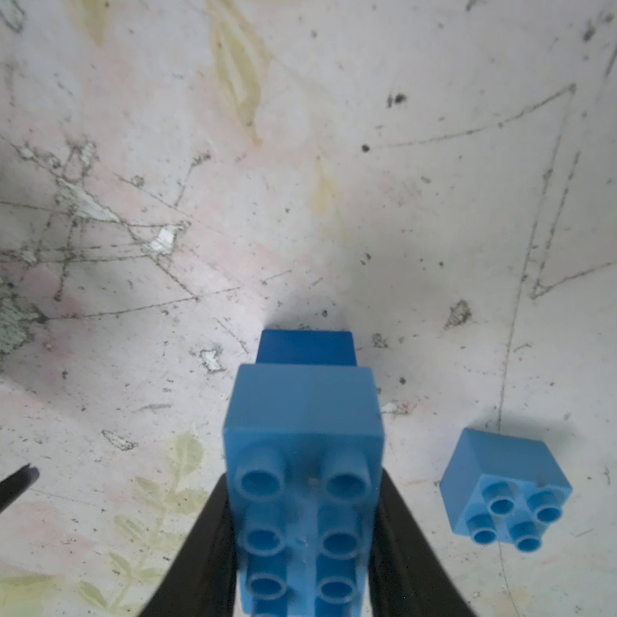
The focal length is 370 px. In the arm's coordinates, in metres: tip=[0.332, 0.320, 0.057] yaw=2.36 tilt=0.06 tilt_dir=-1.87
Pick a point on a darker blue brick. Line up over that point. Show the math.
Darker blue brick: pixel (305, 348)
Where the gripper would land: (299, 493)
Error right in the image ~ 0.001 m
Error up in the image ~ 0.018 m
Image right, in the arm's axes = (cos(yaw), sin(yaw)) = (cos(2.36), sin(2.36)) = (-0.710, 0.704)
Image up, in the arm's axes = (-sin(yaw), cos(yaw)) = (-0.704, -0.710)
Move = error right * image right + error up * image up = 0.001 * (-0.710, 0.704) + 0.018 * (-0.704, -0.710) = (-0.013, -0.012) m
Goal = tip + move = (0.332, 0.320) + (-0.013, -0.012) = (0.319, 0.308) m
Distance to move = sqrt((-0.013)**2 + (-0.012)**2) = 0.018 m
Lined up to begin with (within 0.02 m)? 0.018 < 0.02, so yes
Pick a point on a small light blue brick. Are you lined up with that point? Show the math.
Small light blue brick: pixel (505, 484)
Where the gripper would land: (299, 493)
Error right in the image ~ 0.071 m
Error up in the image ~ -0.026 m, ignoring height (the point only appears above the landing spot because of the viewpoint)
Image right, in the arm's axes = (cos(yaw), sin(yaw)) = (cos(2.36), sin(2.36)) = (-0.710, 0.704)
Image up, in the arm's axes = (-sin(yaw), cos(yaw)) = (-0.704, -0.710)
Move = error right * image right + error up * image up = 0.071 * (-0.710, 0.704) + (-0.026) * (-0.704, -0.710) = (-0.032, 0.068) m
Goal = tip + move = (0.332, 0.320) + (-0.032, 0.068) = (0.300, 0.388) m
Distance to move = sqrt((-0.032)**2 + 0.068**2) = 0.075 m
Lined up (within 0.02 m)? 0.075 >= 0.02, so no
